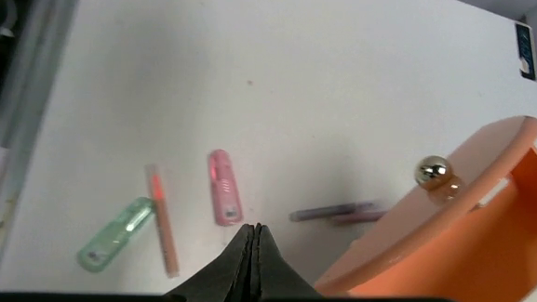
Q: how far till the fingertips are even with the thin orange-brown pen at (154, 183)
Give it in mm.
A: 168 millimetres
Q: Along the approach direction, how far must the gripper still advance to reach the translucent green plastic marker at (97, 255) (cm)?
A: 8.9 centimetres
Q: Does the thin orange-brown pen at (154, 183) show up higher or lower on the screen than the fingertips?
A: higher
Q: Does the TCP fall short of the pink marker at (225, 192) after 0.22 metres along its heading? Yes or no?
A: no
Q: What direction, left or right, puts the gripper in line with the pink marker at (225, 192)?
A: left
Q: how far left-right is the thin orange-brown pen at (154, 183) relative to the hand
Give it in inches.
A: left: 4.6 inches
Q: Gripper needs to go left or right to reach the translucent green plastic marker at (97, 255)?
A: left
